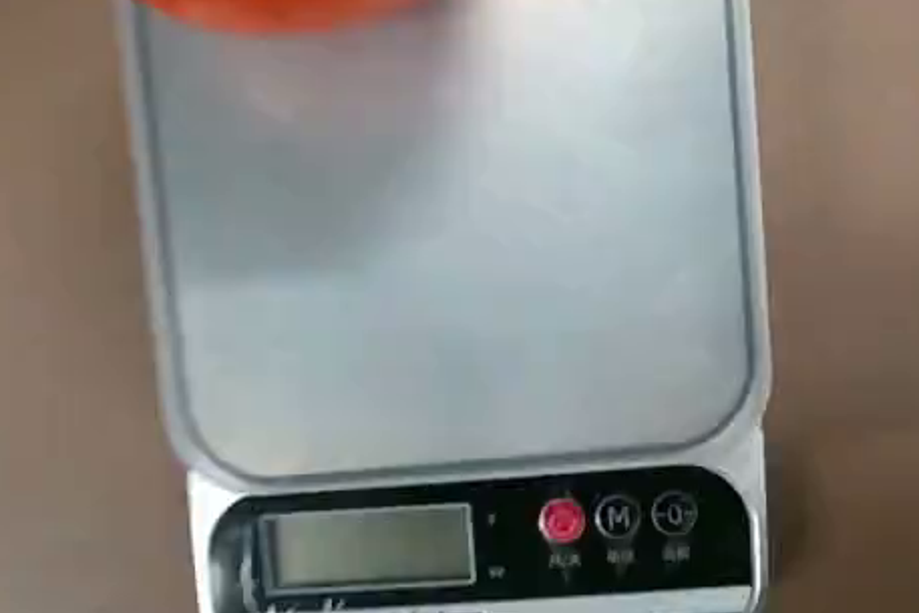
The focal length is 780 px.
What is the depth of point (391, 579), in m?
0.20
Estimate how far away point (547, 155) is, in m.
0.18
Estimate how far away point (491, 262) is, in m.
0.18
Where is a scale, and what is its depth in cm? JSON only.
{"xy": [455, 232], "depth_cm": 17.8}
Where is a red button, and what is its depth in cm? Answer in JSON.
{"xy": [562, 523], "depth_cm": 20.0}
